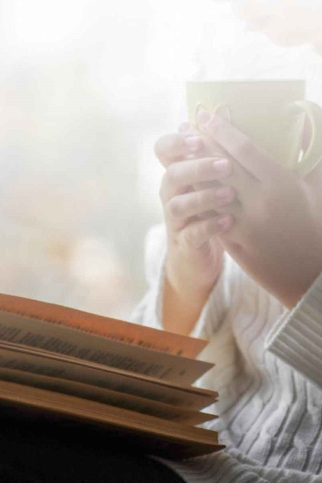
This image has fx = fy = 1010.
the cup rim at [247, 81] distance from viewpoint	802 millimeters.
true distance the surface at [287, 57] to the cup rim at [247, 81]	159 millimeters.
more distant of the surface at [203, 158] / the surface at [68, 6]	The surface at [68, 6].
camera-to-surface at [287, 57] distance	947 millimeters.
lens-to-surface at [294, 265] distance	872 millimeters.
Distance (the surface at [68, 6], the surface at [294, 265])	366 millimeters.
